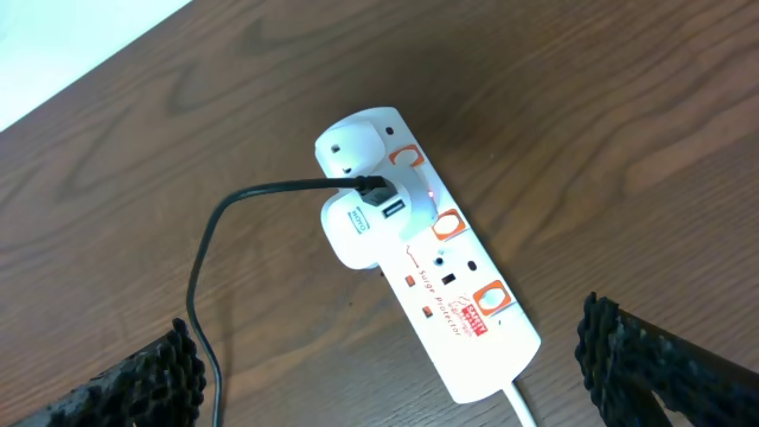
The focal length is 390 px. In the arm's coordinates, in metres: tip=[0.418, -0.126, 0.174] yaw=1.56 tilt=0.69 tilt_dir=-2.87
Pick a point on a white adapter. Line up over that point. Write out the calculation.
White adapter: at (401, 230)
Spot straight below the gripper: (430, 322)
Error right in the image ~ -0.013 m
Error up in the image ~ 0.053 m
Image right, in the arm's axes = (cos(yaw), sin(yaw)) = (cos(1.56), sin(1.56)) = (0.011, 1.000)
Image up, in the arm's axes = (-sin(yaw), cos(yaw)) = (-1.000, 0.011)
Move = error right * image right + error up * image up = -0.013 * (0.011, 1.000) + 0.053 * (-1.000, 0.011) = (-0.053, -0.012) m
Goal = tip + move = (0.418, -0.126) + (-0.053, -0.012) = (0.365, -0.138) m
Length of the move = sqrt((-0.053)**2 + (-0.012)**2) = 0.054 m
Lined up to begin with (within 0.02 m)? 0.054 >= 0.02, so no
